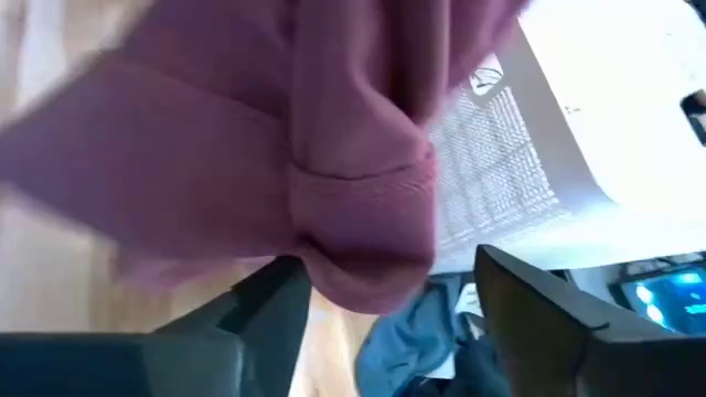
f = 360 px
Question: closer one? pixel (206, 256) / pixel (25, 323)
Answer: Pixel (206, 256).

Question: i need the depth for pixel (663, 293)
Answer in centimeters.
Answer: That's 234.7 centimetres.

Question: What's the distance from my viewpoint to pixel (22, 291)? Answer in centimeters.
Answer: I'd estimate 20.8 centimetres.

Question: I'd like to know the distance between pixel (206, 256) and pixel (281, 237). Answer in centimeters.
Answer: Around 2.9 centimetres, point to point.

Question: Pixel (663, 293) and pixel (25, 323): distance? Answer in centimeters.
Answer: 313.4 centimetres

Question: Not the pixel distance, the real one: how far is pixel (22, 291) from pixel (417, 199)? Answer in centimeters.
Answer: About 24.5 centimetres, straight-line.

